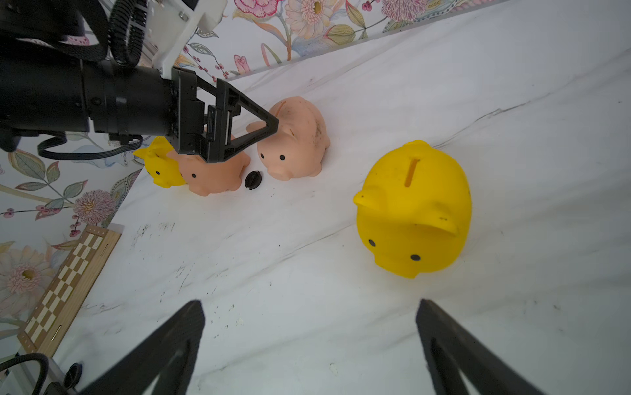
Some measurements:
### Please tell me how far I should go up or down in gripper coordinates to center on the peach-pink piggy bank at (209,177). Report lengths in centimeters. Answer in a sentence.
The up/down move of the end effector in its own frame that lines it up with the peach-pink piggy bank at (209,177) is 5.7 centimeters down.

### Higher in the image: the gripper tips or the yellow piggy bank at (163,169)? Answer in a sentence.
The yellow piggy bank at (163,169) is higher in the image.

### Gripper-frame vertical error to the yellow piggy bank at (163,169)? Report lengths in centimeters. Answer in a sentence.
For the arm to point straight at the yellow piggy bank at (163,169), its up/down shift in the gripper's own frame is 7.0 centimeters down.

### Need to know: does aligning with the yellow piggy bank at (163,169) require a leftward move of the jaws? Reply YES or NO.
YES

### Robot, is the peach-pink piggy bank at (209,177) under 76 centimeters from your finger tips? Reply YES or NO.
YES

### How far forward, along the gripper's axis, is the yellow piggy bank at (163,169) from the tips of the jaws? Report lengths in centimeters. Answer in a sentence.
The axial distance from the jaws to the yellow piggy bank at (163,169) is 33.2 centimeters.

